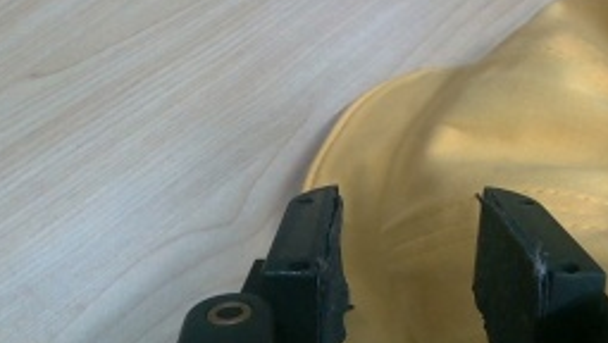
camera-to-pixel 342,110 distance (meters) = 0.242
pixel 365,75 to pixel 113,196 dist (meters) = 0.125
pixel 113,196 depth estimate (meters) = 0.226
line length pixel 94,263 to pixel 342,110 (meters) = 0.124
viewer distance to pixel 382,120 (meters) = 0.206
